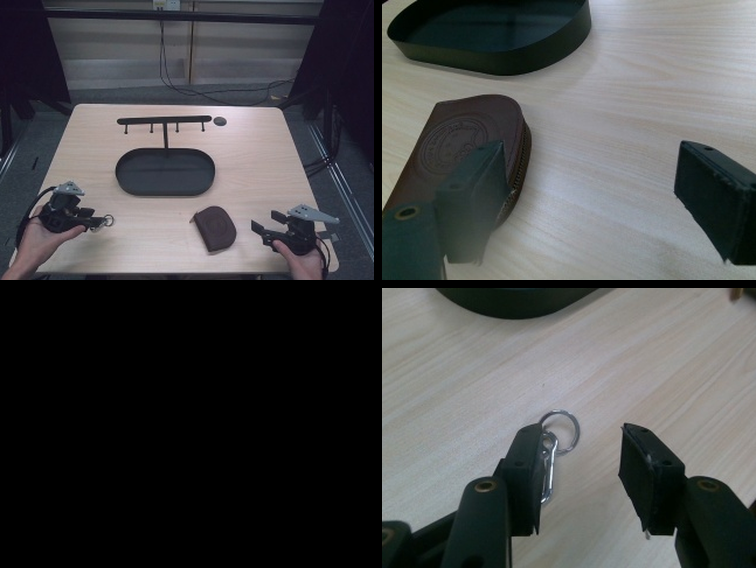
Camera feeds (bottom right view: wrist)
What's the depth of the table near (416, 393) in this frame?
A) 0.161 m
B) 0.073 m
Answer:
A
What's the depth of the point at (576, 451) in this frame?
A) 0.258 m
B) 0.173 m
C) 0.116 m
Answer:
B
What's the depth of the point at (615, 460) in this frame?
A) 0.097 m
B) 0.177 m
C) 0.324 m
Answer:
B
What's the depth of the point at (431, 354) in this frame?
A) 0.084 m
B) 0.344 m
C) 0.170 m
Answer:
C
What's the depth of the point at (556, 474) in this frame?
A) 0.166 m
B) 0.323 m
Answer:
A
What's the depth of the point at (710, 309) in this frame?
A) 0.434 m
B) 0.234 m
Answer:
B
